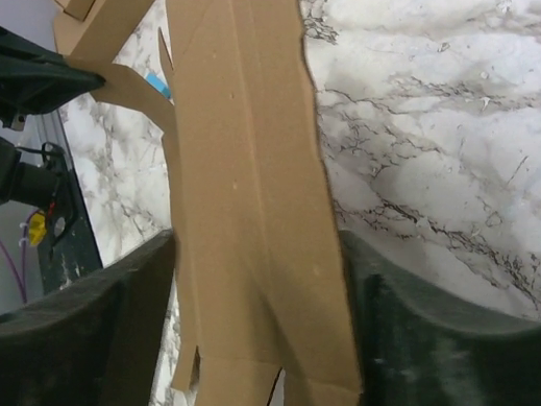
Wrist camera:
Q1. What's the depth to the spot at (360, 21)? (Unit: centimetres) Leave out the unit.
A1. 35.7

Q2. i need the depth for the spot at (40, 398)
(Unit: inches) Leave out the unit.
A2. 2.6

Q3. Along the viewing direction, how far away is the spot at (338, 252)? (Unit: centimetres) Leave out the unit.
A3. 11.5

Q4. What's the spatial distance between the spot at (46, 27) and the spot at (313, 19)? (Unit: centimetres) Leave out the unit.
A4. 61.9

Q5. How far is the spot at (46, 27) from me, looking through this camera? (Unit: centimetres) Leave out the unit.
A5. 76.7

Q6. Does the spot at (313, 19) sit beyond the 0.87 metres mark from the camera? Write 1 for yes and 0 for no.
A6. 0

